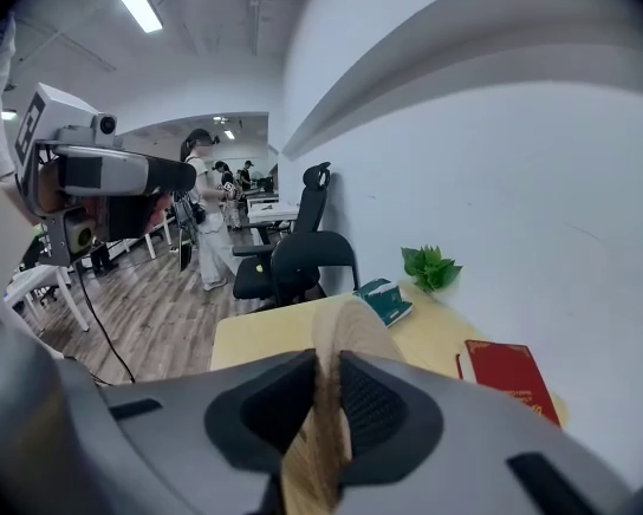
<question>i need the depth for the surface at (242, 284)
[millimetres] Say it as you would aloud.</question>
<answer>One thousand one hundred seven millimetres</answer>
<question>From the camera's point of view, how much farther is the surface at (162, 245) than the surface at (330, 269)? [millimetres] Say it as you would aloud.</question>
<answer>One thousand eight hundred nine millimetres</answer>
<question>Under 700 millimetres from the camera, the surface at (190, 307)? Yes or no?</question>
<answer>No</answer>
<question>How far is the surface at (381, 151) located from the surface at (345, 278)? [millimetres] Say it as you would aloud.</question>
<answer>Seven hundred fifty-six millimetres</answer>
<question>What's the range from the camera to the surface at (381, 151)? [millimetres] Say it as you would aloud.</question>
<answer>Six hundred seventy-two millimetres</answer>
<question>Could you estimate how far the surface at (419, 398) is from the camera? [millimetres] Say it as you would aloud.</question>
<answer>Fifty millimetres</answer>
<question>Tell me the distance between the surface at (419, 398) and the surface at (190, 307). [millimetres] Say it as you would aloud.</question>
<answer>Two thousand two millimetres</answer>
